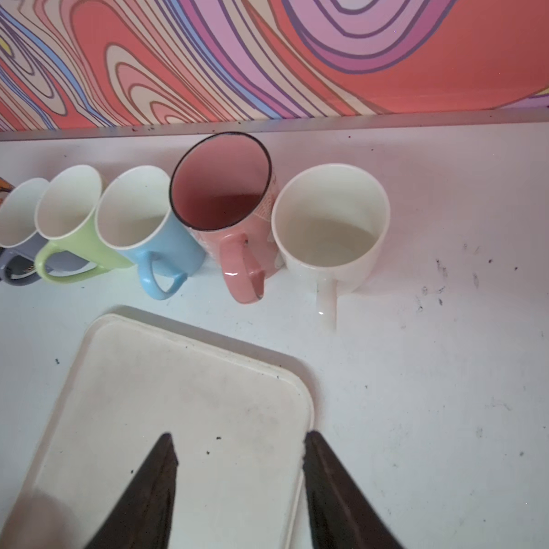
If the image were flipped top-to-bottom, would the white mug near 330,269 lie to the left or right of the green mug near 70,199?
right

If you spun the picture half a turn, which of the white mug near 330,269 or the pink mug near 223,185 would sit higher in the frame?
the white mug

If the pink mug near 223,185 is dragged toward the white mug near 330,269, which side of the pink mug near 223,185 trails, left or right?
left

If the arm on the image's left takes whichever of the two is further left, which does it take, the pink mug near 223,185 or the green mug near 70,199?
the green mug

